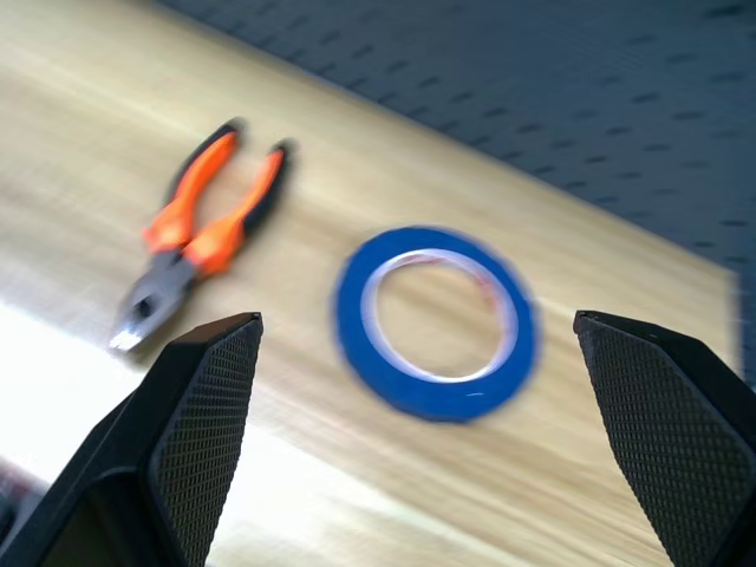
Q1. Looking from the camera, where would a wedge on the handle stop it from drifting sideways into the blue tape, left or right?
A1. right

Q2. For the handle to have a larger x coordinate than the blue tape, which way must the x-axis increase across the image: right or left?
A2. left

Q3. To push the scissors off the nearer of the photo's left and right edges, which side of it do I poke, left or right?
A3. right

